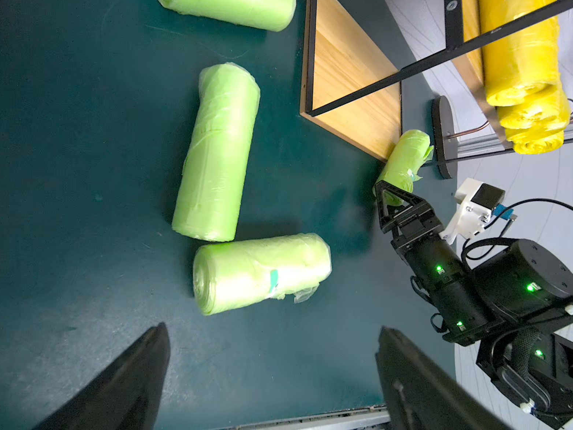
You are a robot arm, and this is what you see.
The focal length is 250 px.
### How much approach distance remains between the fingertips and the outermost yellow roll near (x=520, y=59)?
Approximately 16.3 cm.

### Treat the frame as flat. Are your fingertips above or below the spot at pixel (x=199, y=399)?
In the frame, the fingertips are above the spot at pixel (x=199, y=399).

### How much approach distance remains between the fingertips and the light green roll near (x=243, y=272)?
Approximately 9.2 cm.

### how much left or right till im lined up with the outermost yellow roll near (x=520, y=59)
19.8 cm to the right, approximately.

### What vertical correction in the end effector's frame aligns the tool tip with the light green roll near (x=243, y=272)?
Shift 4.8 cm down.

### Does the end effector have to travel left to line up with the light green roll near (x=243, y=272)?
Yes

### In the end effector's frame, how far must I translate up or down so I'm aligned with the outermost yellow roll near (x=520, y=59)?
Move 9.6 cm up.

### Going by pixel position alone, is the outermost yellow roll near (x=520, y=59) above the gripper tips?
Yes.

